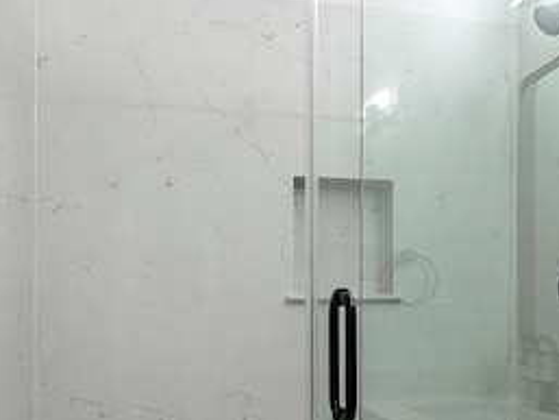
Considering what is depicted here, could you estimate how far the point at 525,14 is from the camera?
1.50 metres

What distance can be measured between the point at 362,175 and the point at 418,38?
0.94 ft

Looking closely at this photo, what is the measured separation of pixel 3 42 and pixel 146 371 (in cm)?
92

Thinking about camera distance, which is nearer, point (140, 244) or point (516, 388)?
point (516, 388)

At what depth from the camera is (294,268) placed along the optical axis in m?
2.20

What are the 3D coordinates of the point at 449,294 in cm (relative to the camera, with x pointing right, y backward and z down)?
(33, -141, 17)

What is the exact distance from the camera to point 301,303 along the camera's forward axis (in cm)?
221

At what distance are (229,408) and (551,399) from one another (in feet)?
3.30

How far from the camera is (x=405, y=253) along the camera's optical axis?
139 cm

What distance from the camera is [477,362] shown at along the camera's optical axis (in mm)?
1424

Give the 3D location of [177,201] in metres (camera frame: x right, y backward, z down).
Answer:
(-0.28, -2.19, -0.02)

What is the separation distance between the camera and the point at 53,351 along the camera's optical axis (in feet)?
6.89

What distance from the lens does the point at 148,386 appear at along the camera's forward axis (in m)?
2.13

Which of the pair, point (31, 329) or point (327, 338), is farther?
point (31, 329)

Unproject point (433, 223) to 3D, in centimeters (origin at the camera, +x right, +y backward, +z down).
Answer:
(30, -141, 3)

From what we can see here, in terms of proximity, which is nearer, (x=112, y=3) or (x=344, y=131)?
(x=344, y=131)

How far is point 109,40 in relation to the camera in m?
2.21

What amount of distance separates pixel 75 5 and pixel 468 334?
4.78 ft

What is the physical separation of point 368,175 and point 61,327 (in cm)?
112

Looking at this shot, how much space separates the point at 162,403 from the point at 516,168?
1.23 metres

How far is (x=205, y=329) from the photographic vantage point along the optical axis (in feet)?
7.10
